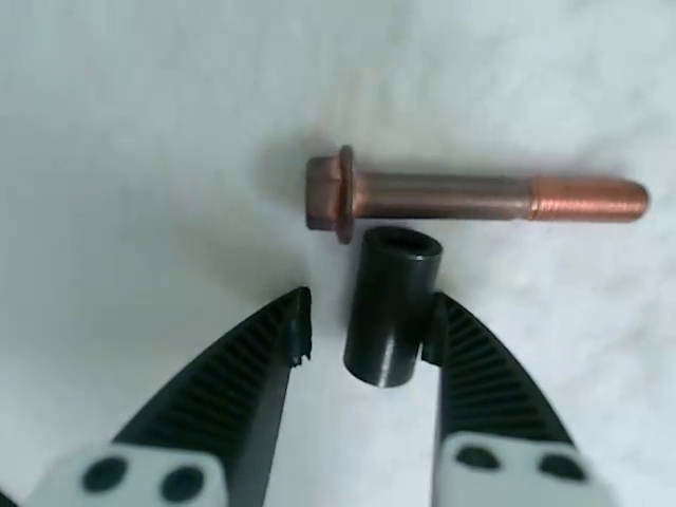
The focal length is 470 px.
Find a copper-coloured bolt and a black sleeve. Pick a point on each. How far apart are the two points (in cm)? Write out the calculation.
Copper-coloured bolt: at (475, 198), depth ≈ 10.8 cm
Black sleeve: at (393, 306), depth ≈ 11.2 cm
Difference in the image plane ≈ 3.1 cm
Depth difference = 11.2 - 10.8 = 0.4 cm
Straight-line distance = √(difference in the image plane² + depth difference²) = √(3.1² + 0.4²) = 3.1 cm
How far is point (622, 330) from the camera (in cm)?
12.7
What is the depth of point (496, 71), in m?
0.10
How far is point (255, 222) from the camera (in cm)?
11.9
